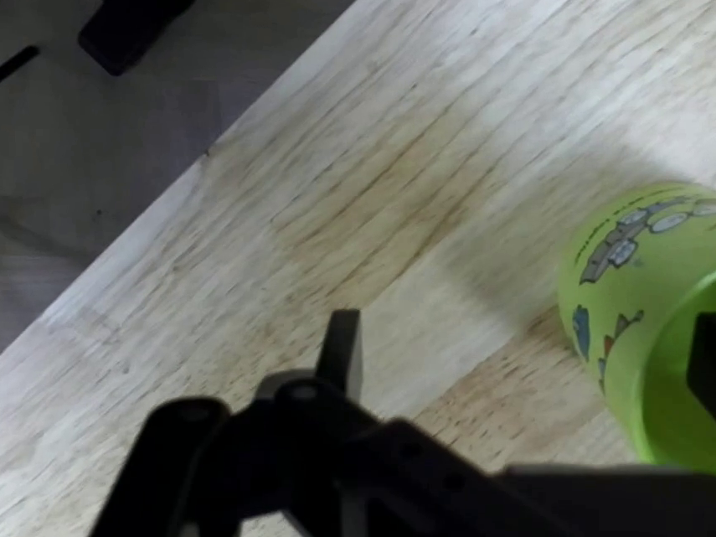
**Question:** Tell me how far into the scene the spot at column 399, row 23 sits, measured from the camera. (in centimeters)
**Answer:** Estimated at 22.3 centimeters.

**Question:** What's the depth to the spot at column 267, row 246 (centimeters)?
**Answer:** 25.1 centimeters, roughly.

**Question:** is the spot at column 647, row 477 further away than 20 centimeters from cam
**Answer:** No

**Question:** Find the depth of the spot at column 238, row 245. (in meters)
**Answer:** 0.252 meters.

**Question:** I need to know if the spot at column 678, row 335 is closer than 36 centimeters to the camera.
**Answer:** Yes

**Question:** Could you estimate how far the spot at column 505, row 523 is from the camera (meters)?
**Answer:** 0.074 meters.

